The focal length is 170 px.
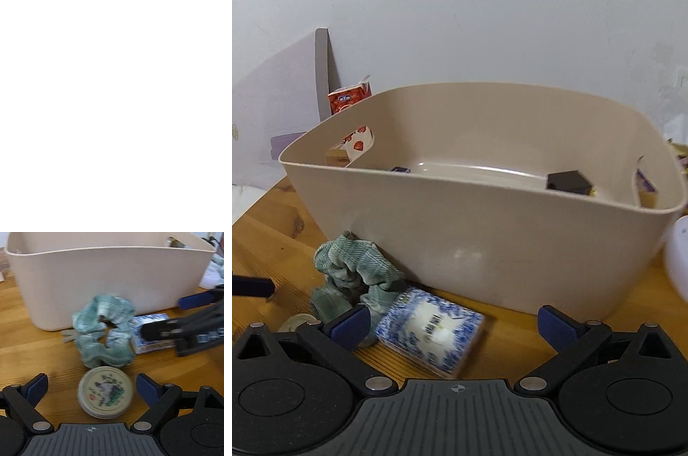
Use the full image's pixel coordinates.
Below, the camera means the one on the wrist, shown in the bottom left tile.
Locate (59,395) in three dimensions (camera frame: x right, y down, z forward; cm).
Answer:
(-5.3, 5.4, 16.6)

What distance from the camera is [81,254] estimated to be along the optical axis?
0.127m

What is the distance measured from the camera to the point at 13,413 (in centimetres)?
7.0

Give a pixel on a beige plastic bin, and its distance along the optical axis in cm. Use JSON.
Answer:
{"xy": [111, 276], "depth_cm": 15.8}

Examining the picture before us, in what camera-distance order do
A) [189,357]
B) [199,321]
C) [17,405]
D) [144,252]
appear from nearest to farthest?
[17,405] < [199,321] < [144,252] < [189,357]

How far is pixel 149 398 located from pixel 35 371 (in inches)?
5.06

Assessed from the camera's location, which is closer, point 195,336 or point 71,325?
point 195,336

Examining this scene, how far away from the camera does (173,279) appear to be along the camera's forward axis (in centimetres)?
19.4

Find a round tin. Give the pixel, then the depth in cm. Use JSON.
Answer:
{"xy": [105, 392], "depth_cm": 15.5}

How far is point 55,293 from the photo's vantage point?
0.154 metres

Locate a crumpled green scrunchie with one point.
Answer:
(104, 338)

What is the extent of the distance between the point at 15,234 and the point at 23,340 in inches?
6.26

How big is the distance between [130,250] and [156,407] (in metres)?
0.130

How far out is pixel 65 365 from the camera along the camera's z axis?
188 mm

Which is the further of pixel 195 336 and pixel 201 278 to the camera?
pixel 201 278

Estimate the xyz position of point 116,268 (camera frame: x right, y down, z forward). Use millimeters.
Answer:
(5, -71, 151)

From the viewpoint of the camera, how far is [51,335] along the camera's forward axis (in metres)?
0.210

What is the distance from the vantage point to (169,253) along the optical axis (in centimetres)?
15.5

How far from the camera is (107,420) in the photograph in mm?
156

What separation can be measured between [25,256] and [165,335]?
13.7 centimetres
